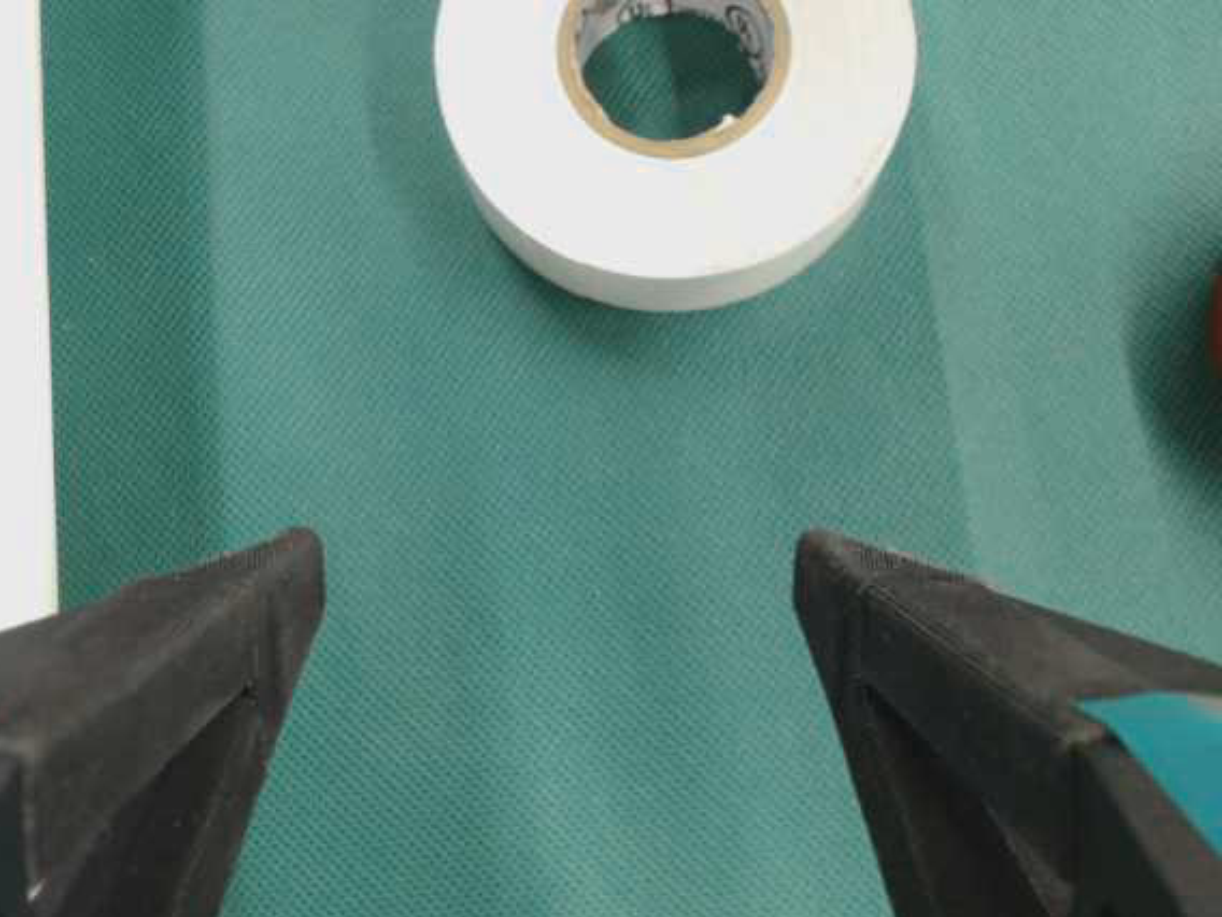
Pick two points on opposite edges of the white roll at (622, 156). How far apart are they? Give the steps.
Physical span ≈ 6.6 cm
Opposite edges: (459, 156), (889, 156)
Apparent span = 889 - 459 = 430 px
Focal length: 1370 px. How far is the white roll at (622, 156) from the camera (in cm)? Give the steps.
Distance = focal length × physical span / apparent span = 1370 × 6.6 / 430 = 21.0 cm
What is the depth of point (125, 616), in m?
0.126
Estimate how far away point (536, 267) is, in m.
0.226
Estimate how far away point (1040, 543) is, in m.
0.218
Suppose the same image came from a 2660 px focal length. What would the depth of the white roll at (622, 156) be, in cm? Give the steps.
Distance = focal length × physical span / apparent span = 2660 × 6.6 / 430 = 40.8 cm
